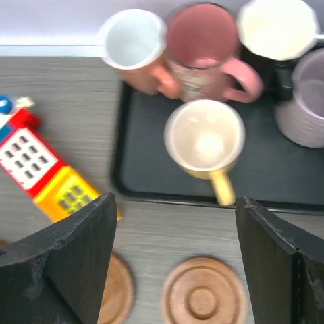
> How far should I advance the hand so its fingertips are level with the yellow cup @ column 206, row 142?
157 mm
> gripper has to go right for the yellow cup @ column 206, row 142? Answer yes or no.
Yes
